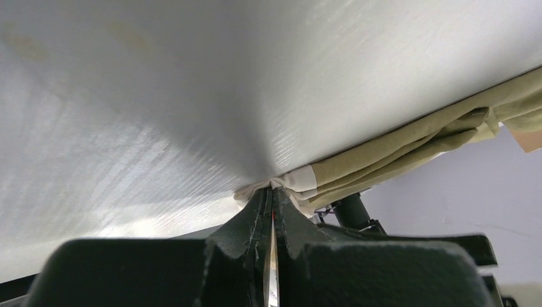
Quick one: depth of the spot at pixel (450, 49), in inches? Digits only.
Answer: 4
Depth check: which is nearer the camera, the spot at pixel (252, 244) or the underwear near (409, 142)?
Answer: spot at pixel (252, 244)
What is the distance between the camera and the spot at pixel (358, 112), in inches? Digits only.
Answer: 5
